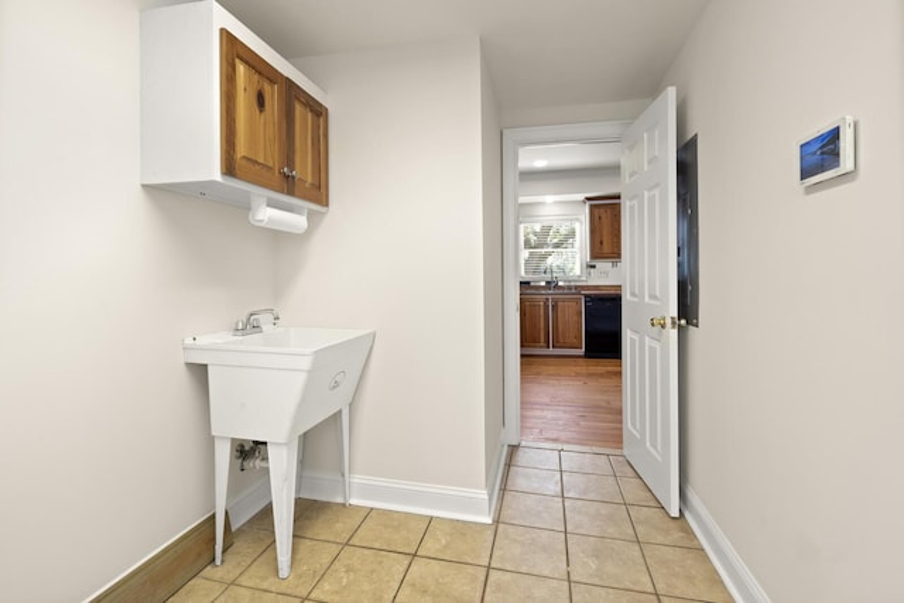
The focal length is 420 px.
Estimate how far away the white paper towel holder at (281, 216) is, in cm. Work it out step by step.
Opposite edges: (250, 209), (308, 223)
Actual size ≈ 24.8 cm
Size in pixels = √((308 - 250)² + (223 - 209)²) = 60 px
Distance from the camera = focal length × actual size / size in pixels = 420 × 24.8 / 60 = 173.6 cm
